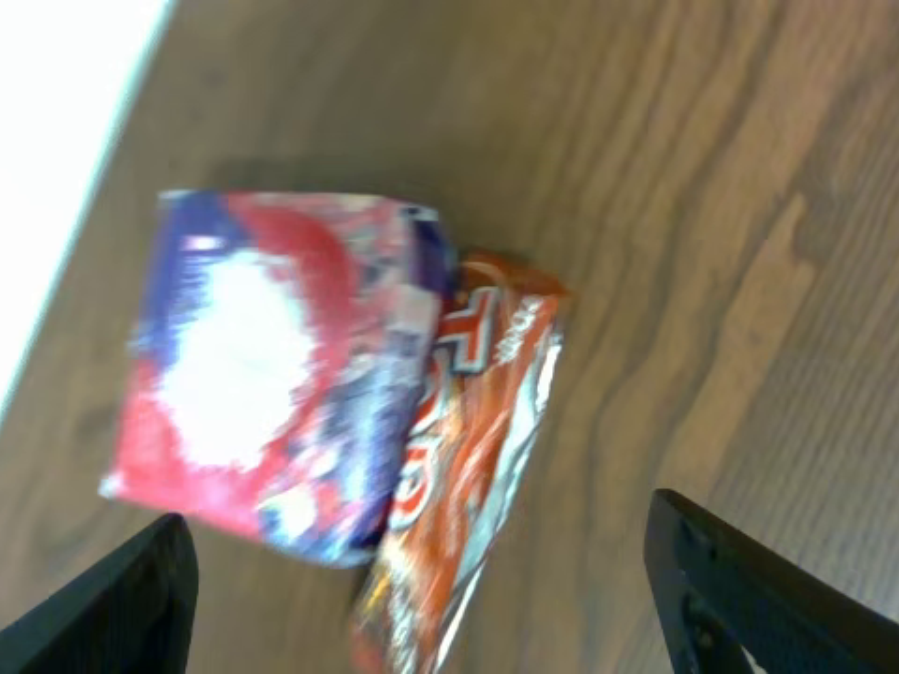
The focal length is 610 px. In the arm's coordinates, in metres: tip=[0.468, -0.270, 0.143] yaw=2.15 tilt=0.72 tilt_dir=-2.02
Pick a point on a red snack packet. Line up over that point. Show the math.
Red snack packet: at (497, 347)
Spot straight below the gripper: (565, 490)
Gap right in the picture ≈ -0.014 m
Gap up in the picture ≈ 0.048 m
Picture right, in the arm's axes = (cos(yaw), sin(yaw)) = (cos(2.15), sin(2.15)) = (-0.547, 0.837)
Picture up, in the arm's axes = (-sin(yaw), cos(yaw)) = (-0.837, -0.547)
Move = gap right × picture right + gap up × picture up = -0.014 × (-0.547, 0.837) + 0.048 × (-0.837, -0.547) = (-0.033, -0.038) m
New position = tip + move = (0.468, -0.270) + (-0.033, -0.038) = (0.435, -0.308) m
Length of the move = √((-0.033)² + (-0.038)²) = 0.050 m
Lined up to begin with (within 0.02 m)? 0.050 ≥ 0.02, so no
